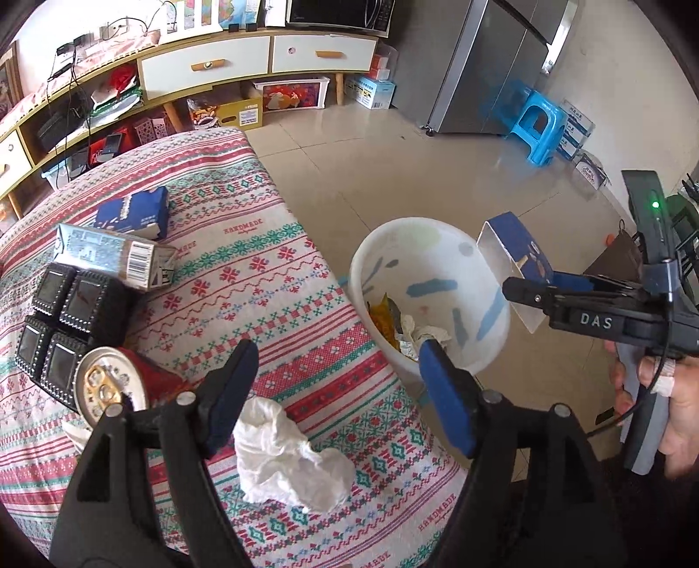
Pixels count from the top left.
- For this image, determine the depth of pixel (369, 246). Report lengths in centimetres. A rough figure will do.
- Estimated at 27 cm.
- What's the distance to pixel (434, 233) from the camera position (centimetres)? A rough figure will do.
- Looks like 31 cm.
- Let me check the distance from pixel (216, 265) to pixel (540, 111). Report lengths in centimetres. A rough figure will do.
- Approximately 209 cm.
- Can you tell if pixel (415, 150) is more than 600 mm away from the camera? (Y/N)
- Y
